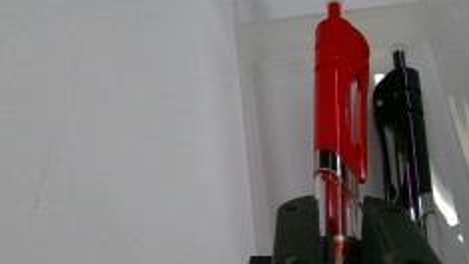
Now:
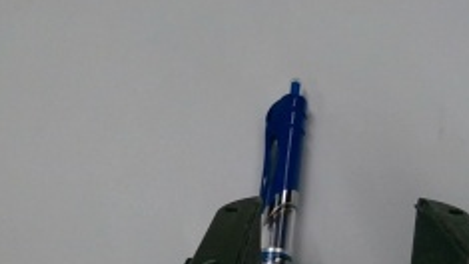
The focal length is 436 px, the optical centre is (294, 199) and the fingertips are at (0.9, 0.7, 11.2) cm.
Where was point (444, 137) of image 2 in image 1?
[38, 208]
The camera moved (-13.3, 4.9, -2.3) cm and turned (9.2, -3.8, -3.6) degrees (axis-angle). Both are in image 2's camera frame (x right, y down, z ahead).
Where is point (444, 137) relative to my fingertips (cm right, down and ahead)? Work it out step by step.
Same point in image 1: (38, 208)
Lens distortion: small
Corrected for the turn = (38, 208) rotated by (-9.2, 3.8, 3.6) degrees = (70, 262)
Parallax in x = 70 - 444 = -374 px
Pixels from centre = 70 - 294 = -224 px
Depth = (focal length * move right - pixels from centre * move ahead) / parallax = (436 * (-13.3) - (-224) * (-2.3)) / (-374) = (-5798.8 - 515.2) / (-374) = -6314 / (-374) = 16.9 cm
Right of the camera = (x - centre x) * depth / focal length = (444 - 294) * 16.9 / 436 = 5.8 cm
Down from the camera = (y - centre y) * depth / focal length = (137 - 199) * 16.9 / 436 = -2.4 cm
Offset = (right, down, depth) - fingertips = (5.8, -2.4, 16.9) - (0.9, 0.7, 11.2) = (4.9, -3.1, 5.7) cm
Between the fingers? no
